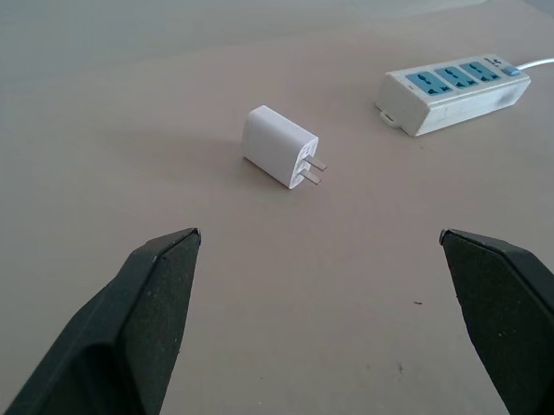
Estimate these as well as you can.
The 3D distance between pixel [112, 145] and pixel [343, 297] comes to 0.20 meters.
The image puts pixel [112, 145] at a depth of 0.27 meters.
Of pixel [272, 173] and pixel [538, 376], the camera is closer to pixel [538, 376].
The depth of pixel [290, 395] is 0.17 meters.
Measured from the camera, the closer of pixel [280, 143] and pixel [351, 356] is pixel [351, 356].
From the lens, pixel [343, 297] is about 0.21 meters away.
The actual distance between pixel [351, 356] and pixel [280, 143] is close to 0.13 meters.
